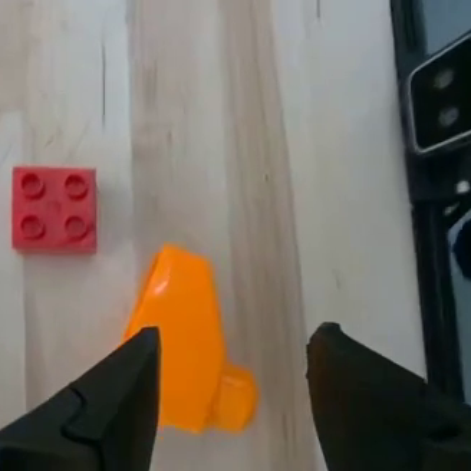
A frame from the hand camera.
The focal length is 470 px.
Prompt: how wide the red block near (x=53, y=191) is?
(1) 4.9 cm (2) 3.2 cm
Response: 2

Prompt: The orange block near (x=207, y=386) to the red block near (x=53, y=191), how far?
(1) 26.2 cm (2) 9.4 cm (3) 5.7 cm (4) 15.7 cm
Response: 2

